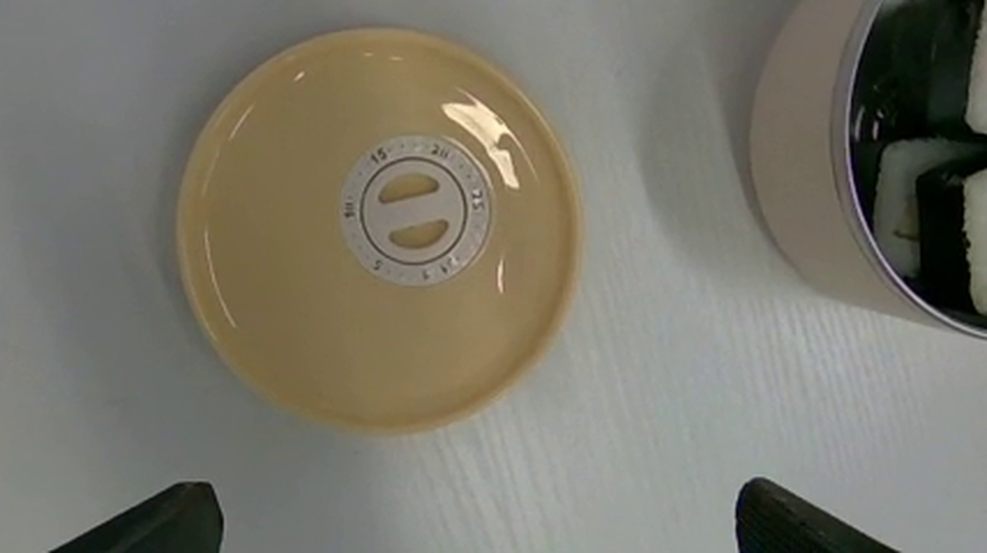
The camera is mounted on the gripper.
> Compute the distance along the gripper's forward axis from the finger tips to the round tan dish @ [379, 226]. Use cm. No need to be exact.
Approximately 12 centimeters.
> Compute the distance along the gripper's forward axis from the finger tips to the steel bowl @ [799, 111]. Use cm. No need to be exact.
Approximately 13 centimeters.
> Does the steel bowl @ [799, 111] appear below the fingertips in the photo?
No.
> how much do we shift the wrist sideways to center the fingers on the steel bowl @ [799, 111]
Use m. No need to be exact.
Something like 0.09 meters right.
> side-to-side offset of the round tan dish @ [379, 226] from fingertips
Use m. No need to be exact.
Should be 0.03 meters left.
